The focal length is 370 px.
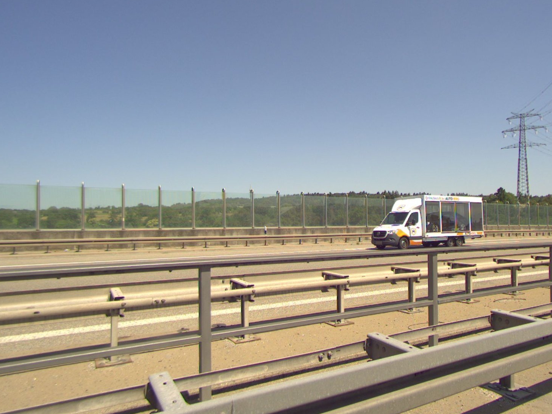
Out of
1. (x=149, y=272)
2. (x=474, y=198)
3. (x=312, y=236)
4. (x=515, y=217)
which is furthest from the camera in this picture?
(x=515, y=217)

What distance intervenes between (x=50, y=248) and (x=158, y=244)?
17.2 feet

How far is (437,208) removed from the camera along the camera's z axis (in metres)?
21.7

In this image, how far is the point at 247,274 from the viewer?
1004cm

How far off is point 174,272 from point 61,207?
1279 centimetres

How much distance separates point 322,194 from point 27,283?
2134 centimetres

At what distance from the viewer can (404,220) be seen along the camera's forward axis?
21365mm

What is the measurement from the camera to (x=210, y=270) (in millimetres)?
11129

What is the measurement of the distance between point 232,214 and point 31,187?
39411mm

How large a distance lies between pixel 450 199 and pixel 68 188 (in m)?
21.7

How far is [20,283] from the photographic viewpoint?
30.0 feet

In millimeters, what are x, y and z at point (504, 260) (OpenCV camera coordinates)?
(4295, 955, 6777)

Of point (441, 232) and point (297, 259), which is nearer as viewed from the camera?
point (297, 259)

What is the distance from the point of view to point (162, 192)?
22.7 meters

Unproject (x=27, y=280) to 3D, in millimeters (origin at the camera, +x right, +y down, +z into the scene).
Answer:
(-6114, 1750, 9527)

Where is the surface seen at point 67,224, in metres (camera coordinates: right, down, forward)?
(-11.08, 0.89, 20.50)

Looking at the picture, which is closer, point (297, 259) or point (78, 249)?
point (297, 259)

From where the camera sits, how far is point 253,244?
23.4 meters

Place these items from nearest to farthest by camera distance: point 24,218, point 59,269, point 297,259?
point 59,269 < point 297,259 < point 24,218

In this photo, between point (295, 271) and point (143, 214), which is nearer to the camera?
point (295, 271)

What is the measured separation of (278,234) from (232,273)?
14634mm

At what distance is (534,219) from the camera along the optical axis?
41893 mm

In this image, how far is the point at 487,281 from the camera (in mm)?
7684
